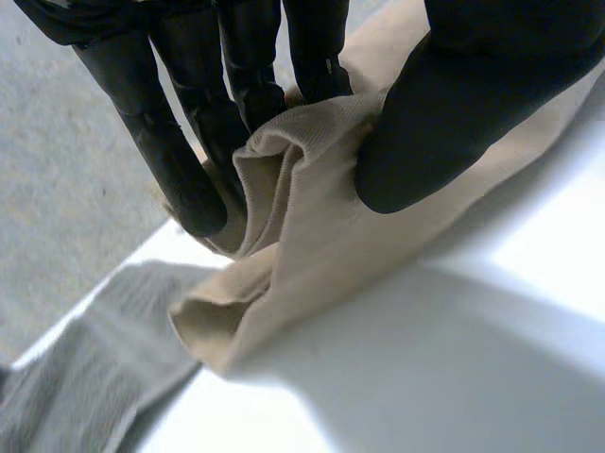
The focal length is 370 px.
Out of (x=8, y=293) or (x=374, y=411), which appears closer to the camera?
(x=374, y=411)

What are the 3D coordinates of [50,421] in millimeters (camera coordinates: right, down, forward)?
(-180, 137, 261)

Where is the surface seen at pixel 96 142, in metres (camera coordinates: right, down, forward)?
(-0.319, -0.134, 0.569)

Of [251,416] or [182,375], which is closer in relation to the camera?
[251,416]

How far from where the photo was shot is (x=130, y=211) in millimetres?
608

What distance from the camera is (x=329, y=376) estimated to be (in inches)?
6.39

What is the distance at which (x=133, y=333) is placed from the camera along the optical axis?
28.2 cm

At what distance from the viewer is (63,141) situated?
0.550m

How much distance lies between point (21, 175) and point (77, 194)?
0.076 m

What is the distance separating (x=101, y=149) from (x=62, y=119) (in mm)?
64

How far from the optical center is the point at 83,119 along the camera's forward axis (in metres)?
0.556

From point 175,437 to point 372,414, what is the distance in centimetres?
10.4

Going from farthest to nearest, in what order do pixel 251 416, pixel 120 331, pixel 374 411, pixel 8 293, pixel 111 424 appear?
1. pixel 8 293
2. pixel 120 331
3. pixel 111 424
4. pixel 251 416
5. pixel 374 411

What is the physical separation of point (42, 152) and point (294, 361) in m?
0.555

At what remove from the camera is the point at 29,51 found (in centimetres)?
51.5

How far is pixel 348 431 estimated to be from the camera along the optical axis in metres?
0.139

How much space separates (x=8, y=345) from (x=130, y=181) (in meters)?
0.312

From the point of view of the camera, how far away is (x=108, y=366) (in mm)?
262

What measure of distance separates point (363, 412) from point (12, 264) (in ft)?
2.014

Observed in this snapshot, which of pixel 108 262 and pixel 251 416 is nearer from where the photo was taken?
pixel 251 416

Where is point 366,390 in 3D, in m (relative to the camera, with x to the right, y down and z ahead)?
(0.025, 0.065, 0.149)

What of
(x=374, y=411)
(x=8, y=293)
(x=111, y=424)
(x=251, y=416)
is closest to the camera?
(x=374, y=411)

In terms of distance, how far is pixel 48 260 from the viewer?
22.40 inches
